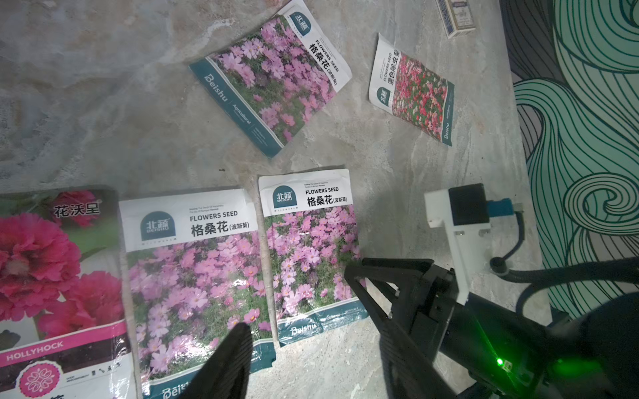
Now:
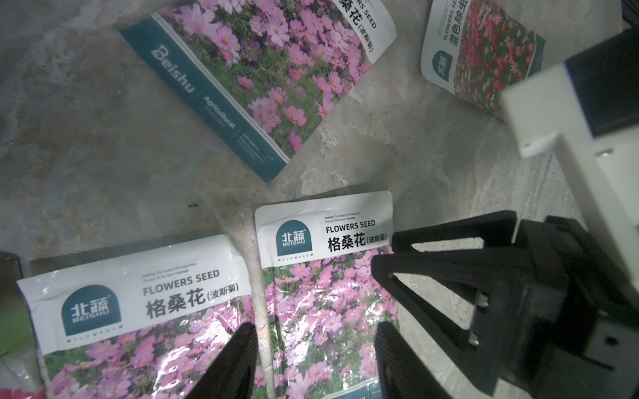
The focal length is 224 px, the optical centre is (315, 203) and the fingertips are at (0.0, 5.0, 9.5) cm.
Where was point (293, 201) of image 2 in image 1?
[284, 174]
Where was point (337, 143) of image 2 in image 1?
[315, 139]
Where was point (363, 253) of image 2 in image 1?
[331, 209]
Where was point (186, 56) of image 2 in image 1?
[224, 81]
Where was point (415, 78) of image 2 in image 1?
[366, 103]
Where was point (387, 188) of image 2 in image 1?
[346, 168]
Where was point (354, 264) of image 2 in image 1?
[325, 215]
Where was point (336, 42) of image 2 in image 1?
[313, 78]
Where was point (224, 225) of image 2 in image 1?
[240, 185]
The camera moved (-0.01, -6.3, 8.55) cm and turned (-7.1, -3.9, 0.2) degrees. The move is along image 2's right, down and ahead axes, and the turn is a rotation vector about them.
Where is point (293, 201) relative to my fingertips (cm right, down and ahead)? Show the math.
Same point in image 1: (284, 174)
Lens distortion: small
Corrected for the turn = (284, 174) rotated by (7.1, 3.9, -0.2) degrees = (299, 146)
Parallax in y = 146 - 201 = -55 px
Pixels from centre = 146 - 203 = -57 px
Depth = (focal length × move down - pixels from centre × move ahead) / parallax = (224 × (-6.3) - (-57) × 8.55) / (-55) = (-1411.2 - (-487.35)) / (-55) = -923.85 / (-55) = 16.8 cm
Right of the camera = (x - centre x) × depth / focal length = (293 - 315) × 16.8 / 224 = -1.7 cm
Down from the camera = (y - centre y) × depth / focal length = (201 - 203) × 16.8 / 224 = -0.1 cm
From the fingertips = (right, down, depth) - fingertips = (-1.7, -0.1, 16.8) - (0.0, 5.0, 9.5) = (-1.7, -5.1, 7.3) cm
If I closed now, would that point be between the fingertips? no
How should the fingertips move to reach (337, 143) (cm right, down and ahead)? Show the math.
Same point in image 1: (315, 139)
Lens distortion: small, but non-square pixels can throw off triangulation
Depth ≈ 18.1 cm
Right of the camera ≈ 1.8 cm
Down from the camera ≈ -4.5 cm
From the fingertips = (right, down, depth) - fingertips = (1.8, -4.5, 18.1) - (0.0, 5.0, 9.5) = (1.8, -9.5, 8.6) cm
If I closed now, would that point be between the fingertips? no
